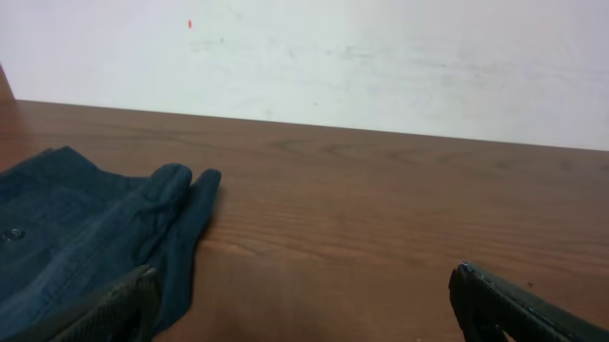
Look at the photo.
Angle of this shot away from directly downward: 58 degrees
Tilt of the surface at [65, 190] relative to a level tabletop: 6 degrees
